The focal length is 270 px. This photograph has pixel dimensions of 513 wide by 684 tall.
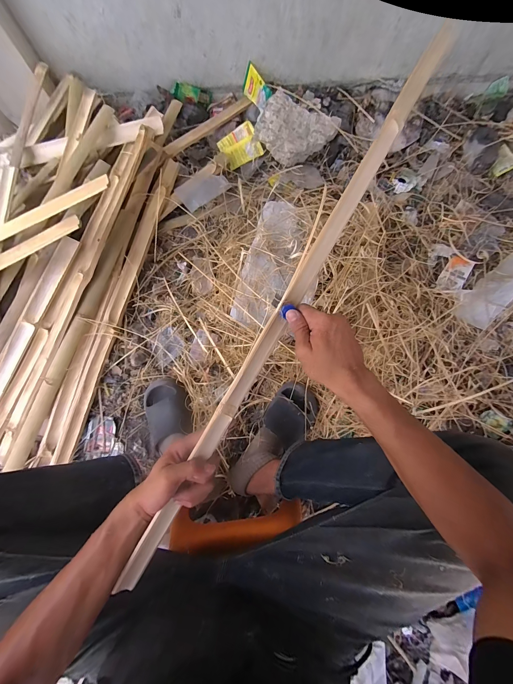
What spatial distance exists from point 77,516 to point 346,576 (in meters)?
0.427

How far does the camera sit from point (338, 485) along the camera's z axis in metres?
0.468

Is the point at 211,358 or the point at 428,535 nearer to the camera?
the point at 428,535

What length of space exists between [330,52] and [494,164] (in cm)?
60.1

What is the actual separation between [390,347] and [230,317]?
0.389 metres

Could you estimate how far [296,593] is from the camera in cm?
36.8

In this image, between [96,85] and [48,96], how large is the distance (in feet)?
0.469

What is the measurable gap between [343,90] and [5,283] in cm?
110.8

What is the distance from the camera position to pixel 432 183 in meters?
0.826

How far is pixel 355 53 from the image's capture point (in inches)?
30.30

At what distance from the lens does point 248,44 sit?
2.444 ft

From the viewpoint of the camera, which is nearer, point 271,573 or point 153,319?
point 271,573

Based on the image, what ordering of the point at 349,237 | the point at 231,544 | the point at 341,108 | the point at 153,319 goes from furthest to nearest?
the point at 341,108 → the point at 153,319 → the point at 349,237 → the point at 231,544

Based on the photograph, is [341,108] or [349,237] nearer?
[349,237]

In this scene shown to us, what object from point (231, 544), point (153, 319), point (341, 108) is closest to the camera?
point (231, 544)

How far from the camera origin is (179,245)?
805 mm

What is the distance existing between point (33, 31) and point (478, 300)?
1.386 meters

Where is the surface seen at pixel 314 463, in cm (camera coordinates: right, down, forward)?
(11.4, 23.8, 52.4)

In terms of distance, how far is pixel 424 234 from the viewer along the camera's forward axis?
2.527 ft

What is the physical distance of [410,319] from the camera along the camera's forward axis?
66.1 cm

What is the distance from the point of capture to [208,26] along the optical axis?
2.317 ft

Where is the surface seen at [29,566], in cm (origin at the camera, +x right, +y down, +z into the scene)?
(-29.5, 29.1, 34.7)

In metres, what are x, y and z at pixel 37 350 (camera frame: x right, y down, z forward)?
(-0.543, 0.020, 0.662)
